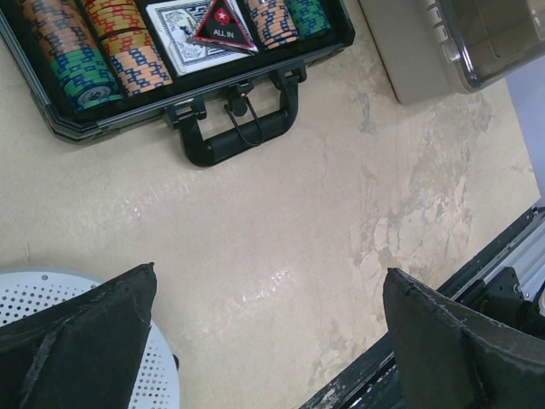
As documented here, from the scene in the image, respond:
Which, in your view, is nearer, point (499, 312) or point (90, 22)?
point (90, 22)

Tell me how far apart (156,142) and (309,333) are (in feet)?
0.844

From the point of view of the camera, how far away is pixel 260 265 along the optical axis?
40.5cm

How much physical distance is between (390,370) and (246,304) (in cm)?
21.8

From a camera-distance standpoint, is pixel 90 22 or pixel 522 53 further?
pixel 522 53

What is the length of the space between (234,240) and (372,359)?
234 millimetres

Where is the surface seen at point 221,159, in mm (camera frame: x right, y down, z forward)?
(-49, -43, 379)

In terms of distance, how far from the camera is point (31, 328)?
0.284 ft

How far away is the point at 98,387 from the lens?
0.103m

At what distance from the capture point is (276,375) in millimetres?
402

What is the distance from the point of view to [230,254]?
0.389m

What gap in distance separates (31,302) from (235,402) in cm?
21.7

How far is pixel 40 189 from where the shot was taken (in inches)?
12.49

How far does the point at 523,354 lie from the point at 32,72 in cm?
32.3

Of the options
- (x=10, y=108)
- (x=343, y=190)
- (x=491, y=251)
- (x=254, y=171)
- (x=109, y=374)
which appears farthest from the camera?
(x=491, y=251)

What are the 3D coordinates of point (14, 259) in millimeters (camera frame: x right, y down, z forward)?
(-198, 43, 305)

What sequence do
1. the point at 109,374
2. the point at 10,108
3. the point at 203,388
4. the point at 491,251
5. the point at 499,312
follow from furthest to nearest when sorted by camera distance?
the point at 491,251, the point at 499,312, the point at 203,388, the point at 10,108, the point at 109,374

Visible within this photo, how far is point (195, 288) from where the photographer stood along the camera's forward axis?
37.0 cm

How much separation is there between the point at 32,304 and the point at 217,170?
197mm

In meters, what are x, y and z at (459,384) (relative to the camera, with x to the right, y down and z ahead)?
(0.041, 0.039, 0.081)

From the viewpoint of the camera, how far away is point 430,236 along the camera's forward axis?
534 millimetres

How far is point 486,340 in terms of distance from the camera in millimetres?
77

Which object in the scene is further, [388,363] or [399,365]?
[388,363]
